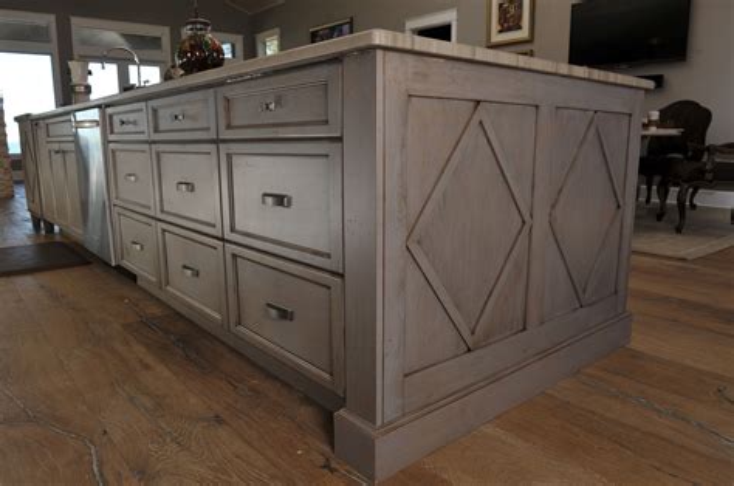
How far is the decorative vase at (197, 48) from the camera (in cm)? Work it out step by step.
Opposite edges: (196, 12), (196, 73)
Actual span ≈ 22.2 cm
Span in the image = 73 − 12 = 61 px
Focal length ≈ 530 px
Distance = focal length × actual span ÷ span in the image = 530 × 22.2 ÷ 61 = 192.9 cm
